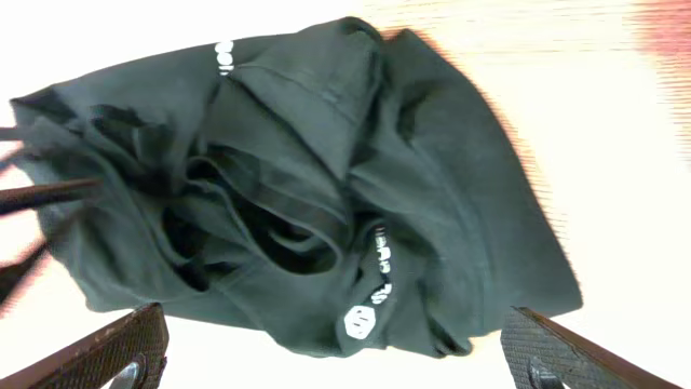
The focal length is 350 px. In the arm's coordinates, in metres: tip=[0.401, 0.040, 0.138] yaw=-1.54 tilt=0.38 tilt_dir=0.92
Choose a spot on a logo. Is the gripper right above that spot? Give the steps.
Logo: at (224, 48)
Where the gripper would land: (399, 222)
Error right in the image ≈ -0.135 m
Error up in the image ≈ 0.107 m
Image right, in the arm's axes = (cos(yaw), sin(yaw)) = (cos(-1.54), sin(-1.54)) = (0.031, -1.000)
Image up, in the arm's axes = (-sin(yaw), cos(yaw)) = (1.000, 0.031)
Move = error right · image right + error up · image up = -0.135 · (0.031, -1.000) + 0.107 · (1.000, 0.031) = (0.103, 0.138) m
Goal = tip + move = (0.401, 0.040) + (0.103, 0.138) = (0.504, 0.178) m
Length of the move = √(0.103² + 0.138²) = 0.172 m
Lined up (within 0.02 m)? 0.172 ≥ 0.02, so no
